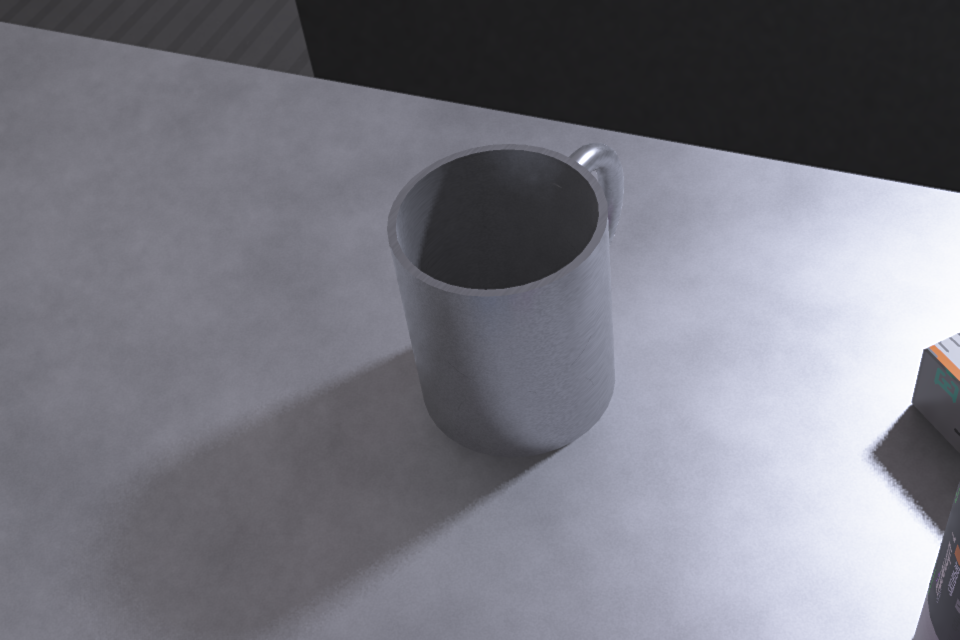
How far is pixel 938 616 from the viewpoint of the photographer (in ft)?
1.154

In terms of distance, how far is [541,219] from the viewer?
0.468 meters

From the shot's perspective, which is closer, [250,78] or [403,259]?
[403,259]

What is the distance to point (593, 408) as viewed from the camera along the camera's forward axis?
0.462 meters

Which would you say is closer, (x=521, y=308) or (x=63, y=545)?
(x=521, y=308)

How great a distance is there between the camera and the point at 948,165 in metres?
0.897

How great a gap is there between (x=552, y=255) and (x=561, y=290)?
0.248 feet

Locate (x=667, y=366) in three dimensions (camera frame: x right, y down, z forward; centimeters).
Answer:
(7.2, 1.8, 48.4)

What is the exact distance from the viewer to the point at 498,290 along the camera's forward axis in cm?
40.1

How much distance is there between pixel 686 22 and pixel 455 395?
533 millimetres

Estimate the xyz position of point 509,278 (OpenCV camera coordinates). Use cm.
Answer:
(1.2, -1.6, 49.5)

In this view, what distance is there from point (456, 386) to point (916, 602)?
0.547 feet

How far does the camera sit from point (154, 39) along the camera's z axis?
1.820 meters

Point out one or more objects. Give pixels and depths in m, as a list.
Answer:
- mug [519, 338]: 0.415 m

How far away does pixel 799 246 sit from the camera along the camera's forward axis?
51.9cm

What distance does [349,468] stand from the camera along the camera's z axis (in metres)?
0.467

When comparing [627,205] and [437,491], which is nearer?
[437,491]

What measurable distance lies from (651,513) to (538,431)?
4.9 centimetres
